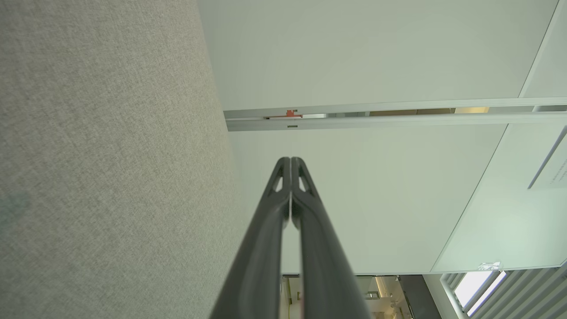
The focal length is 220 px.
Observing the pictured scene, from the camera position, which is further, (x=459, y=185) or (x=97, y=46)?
(x=459, y=185)

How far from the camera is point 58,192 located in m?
0.127

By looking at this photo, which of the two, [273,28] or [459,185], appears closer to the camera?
[273,28]

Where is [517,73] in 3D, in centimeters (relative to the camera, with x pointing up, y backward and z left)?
(23.1, -58.9, -68.2)

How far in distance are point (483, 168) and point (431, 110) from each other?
13.27 inches

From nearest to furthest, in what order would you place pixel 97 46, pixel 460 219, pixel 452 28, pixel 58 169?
pixel 58 169
pixel 97 46
pixel 452 28
pixel 460 219

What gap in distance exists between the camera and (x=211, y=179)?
0.334 meters

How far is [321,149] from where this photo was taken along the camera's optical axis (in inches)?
30.50

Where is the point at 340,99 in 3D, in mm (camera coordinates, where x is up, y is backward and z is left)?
(170, -685, -184)

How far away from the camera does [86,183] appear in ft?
0.473

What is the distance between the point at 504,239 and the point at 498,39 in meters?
0.871

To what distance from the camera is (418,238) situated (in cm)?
94.7

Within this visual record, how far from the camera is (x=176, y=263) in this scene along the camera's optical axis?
240mm

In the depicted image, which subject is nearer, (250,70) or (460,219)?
(250,70)

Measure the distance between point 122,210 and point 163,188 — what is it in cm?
5.1

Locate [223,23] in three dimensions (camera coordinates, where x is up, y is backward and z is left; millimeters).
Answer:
(368, -603, 169)

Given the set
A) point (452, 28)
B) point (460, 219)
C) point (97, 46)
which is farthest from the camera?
point (460, 219)

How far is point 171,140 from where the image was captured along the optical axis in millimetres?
237

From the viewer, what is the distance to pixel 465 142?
71.0 centimetres

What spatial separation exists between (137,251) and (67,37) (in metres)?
0.172

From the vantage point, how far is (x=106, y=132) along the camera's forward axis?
0.160 m

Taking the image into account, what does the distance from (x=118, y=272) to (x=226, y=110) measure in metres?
0.622

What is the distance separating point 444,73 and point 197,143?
0.703 meters
